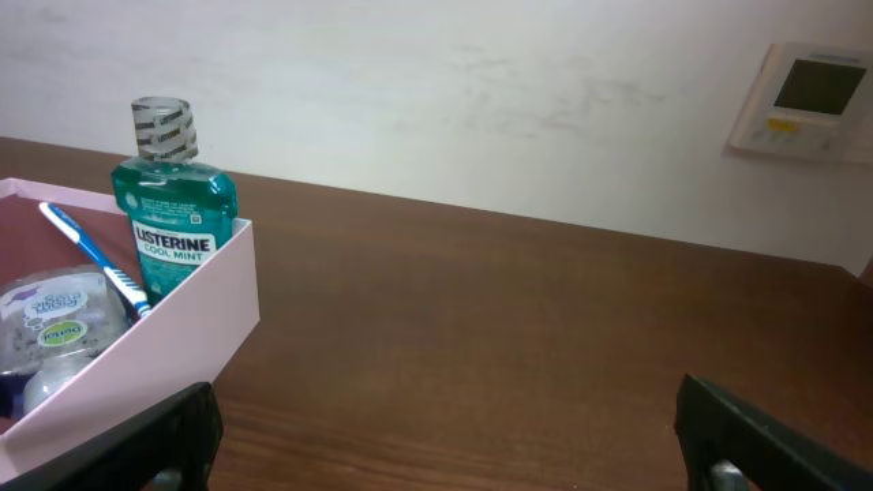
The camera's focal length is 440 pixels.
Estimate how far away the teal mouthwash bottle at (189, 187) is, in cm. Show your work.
Actual size ≈ 7.2 cm
Opposite edges: (122, 209), (227, 176)
Apparent size = √((227 − 122)² + (209 − 176)²) = 110 px
Depth = focal length × actual size ÷ apparent size = 440 × 7.2 ÷ 110 = 28.8 cm
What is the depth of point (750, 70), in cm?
51.2
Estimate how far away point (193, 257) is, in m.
0.30
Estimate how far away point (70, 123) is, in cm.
62.3
